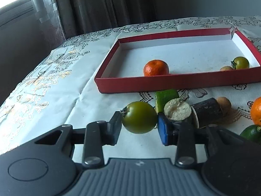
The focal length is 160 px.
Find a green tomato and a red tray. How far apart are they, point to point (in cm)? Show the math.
Green tomato: at (139, 120), depth ≈ 13.5 cm
Red tray: at (187, 83), depth ≈ 24.9 cm
Gap in the image plane ≈ 8.1 cm
Depth gap = 24.9 - 13.5 = 11.4 cm
Distance = √(gap in the image plane² + depth gap²) = √(8.1² + 11.4²) = 14.0 cm
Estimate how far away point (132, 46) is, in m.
0.421
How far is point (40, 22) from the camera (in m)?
0.674
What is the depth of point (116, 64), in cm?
36.6
